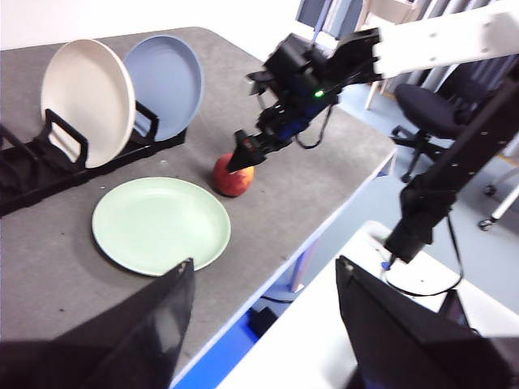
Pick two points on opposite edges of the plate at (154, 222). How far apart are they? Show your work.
True size: about 20.0 cm
Edge pixels: (92, 226), (229, 226)
Apparent size = 229 - 92 = 137 px
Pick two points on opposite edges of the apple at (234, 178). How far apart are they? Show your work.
True size: about 7.1 cm
Edge pixels: (214, 166), (248, 187)
Apparent size = sqrt((248 - 214)^2 + (187 - 166)^2) = 40 px
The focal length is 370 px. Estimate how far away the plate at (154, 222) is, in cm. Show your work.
Depth = focal length * true size / apparent size = 370 * 20.0 / 137 = 54.0 cm
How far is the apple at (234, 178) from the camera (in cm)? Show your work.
Depth = focal length * true size / apparent size = 370 * 7.1 / 40 = 65.7 cm
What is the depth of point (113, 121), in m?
0.59
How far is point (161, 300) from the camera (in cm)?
9.8
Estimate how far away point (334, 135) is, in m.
0.96
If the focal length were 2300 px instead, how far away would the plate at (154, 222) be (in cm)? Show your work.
Depth = focal length * true size / apparent size = 2300 * 20.0 / 137 = 335.8 cm
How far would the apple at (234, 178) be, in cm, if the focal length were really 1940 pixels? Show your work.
Depth = focal length * true size / apparent size = 1940 * 7.1 / 40 = 344.4 cm
